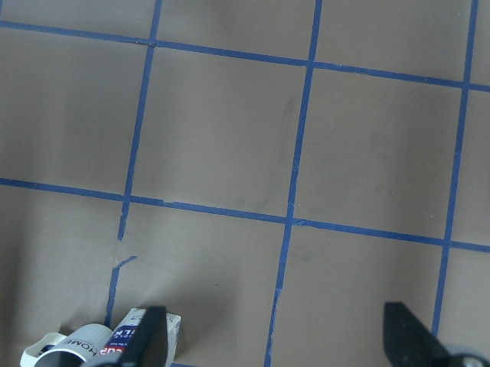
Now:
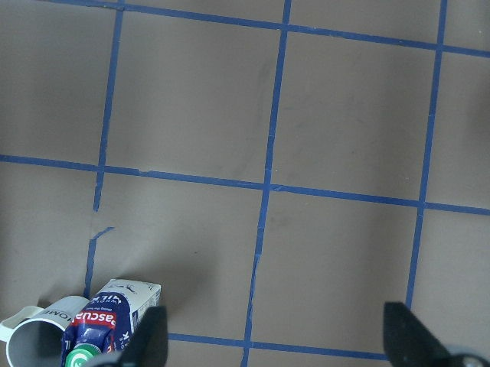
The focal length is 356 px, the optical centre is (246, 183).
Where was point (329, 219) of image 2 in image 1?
[352, 255]
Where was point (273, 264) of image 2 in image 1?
[294, 300]
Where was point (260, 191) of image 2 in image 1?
[283, 225]
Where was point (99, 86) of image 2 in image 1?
[129, 118]
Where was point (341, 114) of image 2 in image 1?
[366, 150]
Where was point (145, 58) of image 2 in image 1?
[173, 92]
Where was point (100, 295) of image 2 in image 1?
[124, 328]
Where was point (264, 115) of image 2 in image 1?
[288, 150]
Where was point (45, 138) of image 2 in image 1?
[74, 167]
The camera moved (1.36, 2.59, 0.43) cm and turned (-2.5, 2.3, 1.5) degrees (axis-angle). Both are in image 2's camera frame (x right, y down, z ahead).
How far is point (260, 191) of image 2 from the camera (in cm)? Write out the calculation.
Match in image 1: (283, 225)
Lens distortion: small
Corrected for the turn = (283, 225) rotated by (2.5, -2.3, -1.5) degrees = (269, 208)
Shift in y = 208 − 191 = 17 px
Pixels from centre = 208 − 183 = 25 px
Depth = (focal length × move down − pixels from centre × move ahead) / shift = (356 × 2.59 − 25 × 0.43) / 17 = (922.04 − 10.75) / 17 = 911.29 / 17 = 53.6 cm
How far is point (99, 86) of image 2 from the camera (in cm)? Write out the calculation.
Match in image 1: (129, 118)
Lens distortion: small
Corrected for the turn = (129, 118) rotated by (2.5, -2.3, -1.5) degrees = (110, 104)
Shift in y = 104 − 86 = 18 px
Pixels from centre = 104 − 183 = -79 px
Depth = (focal length × move down − pixels from centre × move ahead) / shift = (356 × 2.59 − (-79) × 0.43) / 18 = (922.04 − (-33.97)) / 18 = 956.01 / 18 = 53.1 cm
